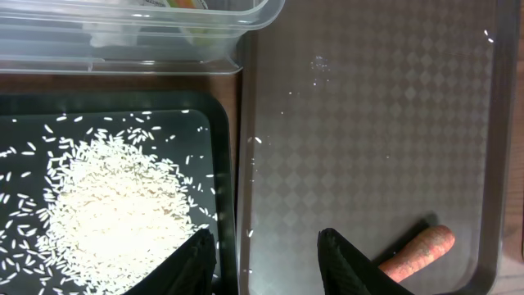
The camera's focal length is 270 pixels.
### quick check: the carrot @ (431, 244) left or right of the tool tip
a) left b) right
b

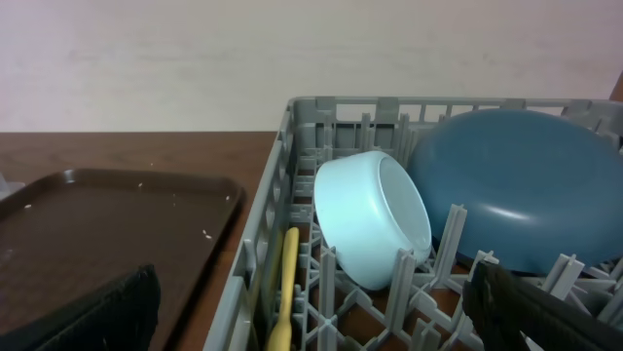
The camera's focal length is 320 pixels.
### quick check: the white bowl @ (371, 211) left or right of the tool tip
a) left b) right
b

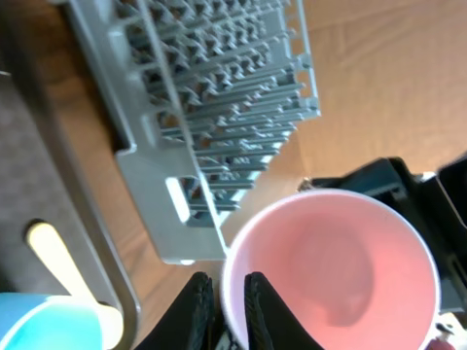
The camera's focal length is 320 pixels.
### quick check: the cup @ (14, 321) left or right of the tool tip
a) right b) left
b

